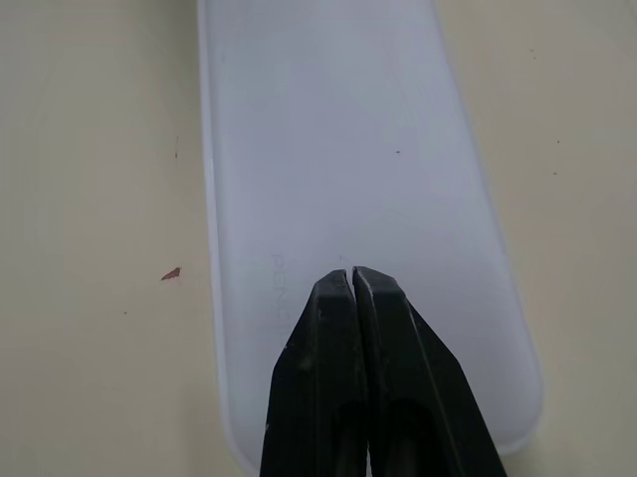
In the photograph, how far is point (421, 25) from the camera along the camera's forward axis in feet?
0.547

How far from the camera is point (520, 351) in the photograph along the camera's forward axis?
12.0 cm

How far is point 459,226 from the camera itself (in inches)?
5.25

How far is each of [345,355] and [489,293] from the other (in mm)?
78

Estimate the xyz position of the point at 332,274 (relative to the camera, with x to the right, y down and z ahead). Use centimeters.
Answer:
(0.4, 0.8, 8.9)

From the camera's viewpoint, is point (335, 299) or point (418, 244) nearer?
point (335, 299)

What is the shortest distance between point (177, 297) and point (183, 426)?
0.040 metres

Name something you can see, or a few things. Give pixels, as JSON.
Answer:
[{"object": "lid", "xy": [338, 148]}]

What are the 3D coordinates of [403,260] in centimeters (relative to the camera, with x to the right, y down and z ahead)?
(2.7, 0.6, 11.9)

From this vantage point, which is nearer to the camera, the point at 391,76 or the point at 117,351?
the point at 117,351

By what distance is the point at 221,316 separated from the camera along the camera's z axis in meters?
0.121

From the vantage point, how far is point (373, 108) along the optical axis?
0.492ft

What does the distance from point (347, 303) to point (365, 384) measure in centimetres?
1.7

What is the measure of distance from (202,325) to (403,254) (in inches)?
2.65

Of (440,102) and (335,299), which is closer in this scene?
(335,299)

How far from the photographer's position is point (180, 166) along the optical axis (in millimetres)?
145

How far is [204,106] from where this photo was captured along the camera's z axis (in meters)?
0.151

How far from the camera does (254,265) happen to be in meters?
0.114
